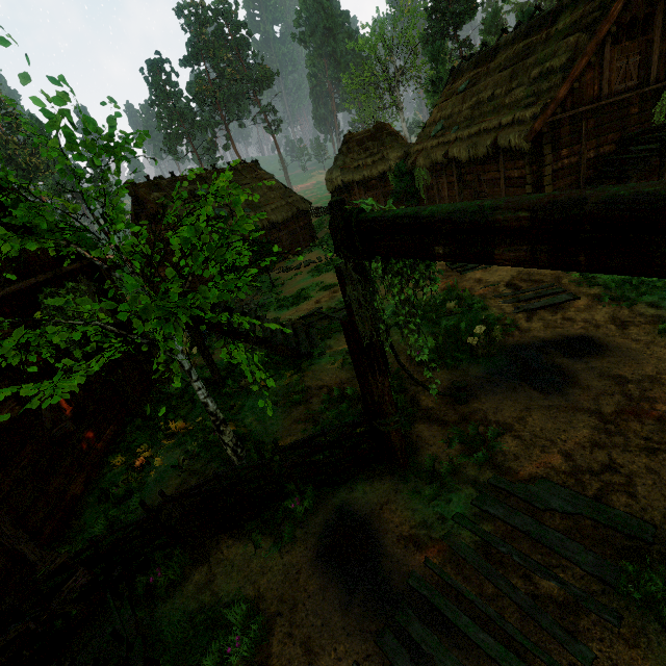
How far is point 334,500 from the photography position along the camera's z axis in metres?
4.64

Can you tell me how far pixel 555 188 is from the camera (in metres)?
13.4

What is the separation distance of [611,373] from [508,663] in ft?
14.8

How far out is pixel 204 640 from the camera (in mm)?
3529

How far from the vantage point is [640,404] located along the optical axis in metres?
4.71

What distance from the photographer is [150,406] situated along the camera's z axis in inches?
337

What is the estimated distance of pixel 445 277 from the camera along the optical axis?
11.2 metres

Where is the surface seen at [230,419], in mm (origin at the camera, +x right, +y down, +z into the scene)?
(-2146, 1819, 6973)

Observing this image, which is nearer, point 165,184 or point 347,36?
point 165,184

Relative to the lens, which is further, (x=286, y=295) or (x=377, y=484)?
(x=286, y=295)

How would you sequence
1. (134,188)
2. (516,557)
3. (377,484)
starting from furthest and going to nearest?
(134,188) → (377,484) → (516,557)

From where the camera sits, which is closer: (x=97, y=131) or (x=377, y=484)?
(x=97, y=131)

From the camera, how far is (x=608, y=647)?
2.74 meters

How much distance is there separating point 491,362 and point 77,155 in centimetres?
695

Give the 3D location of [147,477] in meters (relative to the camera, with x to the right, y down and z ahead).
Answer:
(-3.42, 2.65, 6.13)

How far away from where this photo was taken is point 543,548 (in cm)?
349

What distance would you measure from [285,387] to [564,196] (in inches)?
250

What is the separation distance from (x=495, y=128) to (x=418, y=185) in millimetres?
8783

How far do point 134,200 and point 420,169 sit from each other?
18660mm

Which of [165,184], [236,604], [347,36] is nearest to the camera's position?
[236,604]

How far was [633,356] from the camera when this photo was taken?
553cm

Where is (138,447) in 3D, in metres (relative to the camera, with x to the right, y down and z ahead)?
(-4.05, 2.40, 6.95)

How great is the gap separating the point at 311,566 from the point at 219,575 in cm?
120
